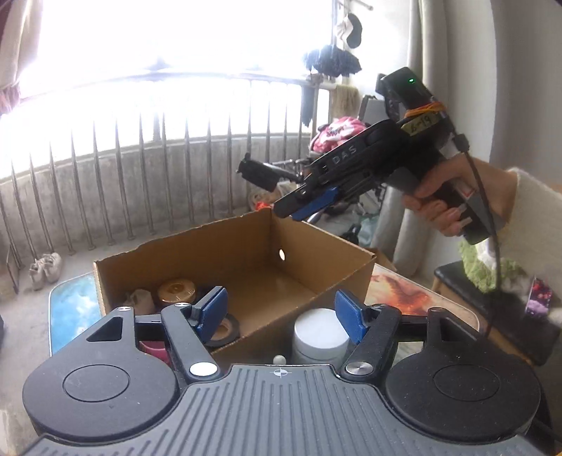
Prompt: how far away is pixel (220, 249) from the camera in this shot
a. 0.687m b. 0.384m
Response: b

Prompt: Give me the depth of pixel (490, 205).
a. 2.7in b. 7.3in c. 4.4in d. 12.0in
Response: b

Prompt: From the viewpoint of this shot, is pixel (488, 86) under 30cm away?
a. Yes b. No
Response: b

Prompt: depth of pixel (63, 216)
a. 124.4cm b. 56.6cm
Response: a

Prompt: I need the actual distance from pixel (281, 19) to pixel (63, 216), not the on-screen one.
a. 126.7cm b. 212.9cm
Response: b

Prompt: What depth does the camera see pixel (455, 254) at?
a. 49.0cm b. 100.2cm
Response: b

